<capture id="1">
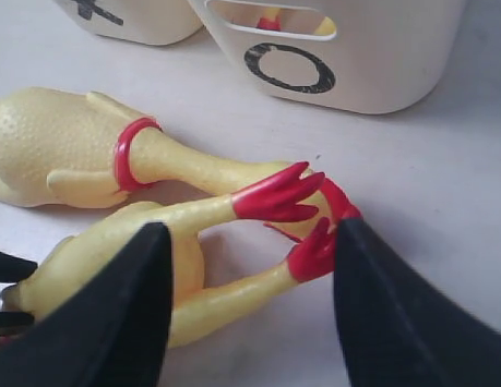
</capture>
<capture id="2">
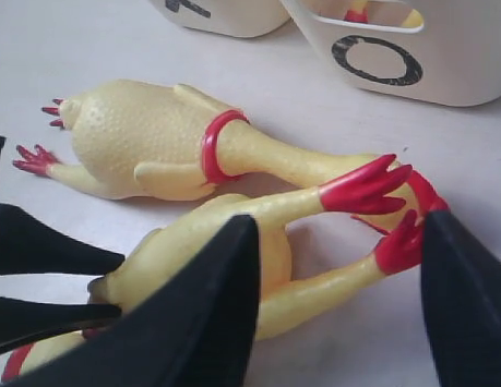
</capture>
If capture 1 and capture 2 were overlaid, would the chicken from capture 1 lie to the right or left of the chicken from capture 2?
Left.
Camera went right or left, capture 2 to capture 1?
Right.
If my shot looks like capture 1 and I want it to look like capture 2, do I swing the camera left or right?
Left.
